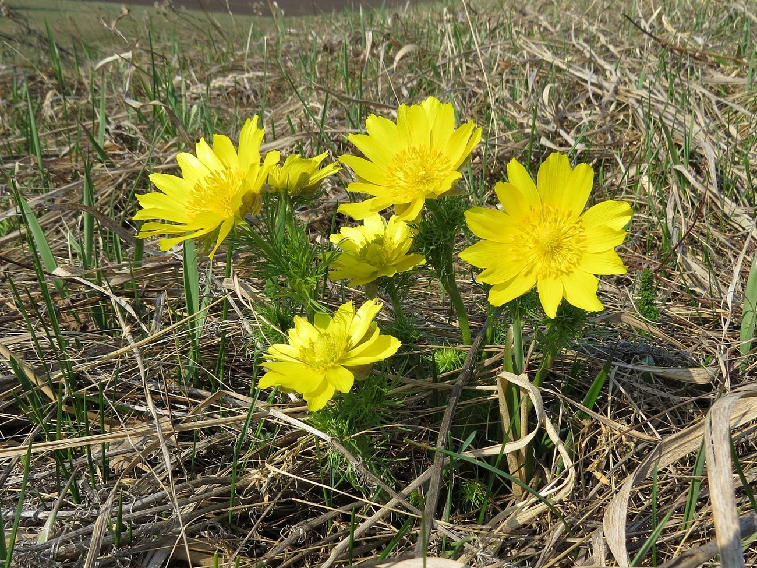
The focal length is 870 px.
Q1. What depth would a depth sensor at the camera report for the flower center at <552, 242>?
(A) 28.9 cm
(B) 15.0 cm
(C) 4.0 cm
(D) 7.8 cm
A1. (A)

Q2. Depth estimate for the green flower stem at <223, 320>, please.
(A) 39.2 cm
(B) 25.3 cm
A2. (A)

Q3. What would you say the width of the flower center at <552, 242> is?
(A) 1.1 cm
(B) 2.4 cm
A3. (B)

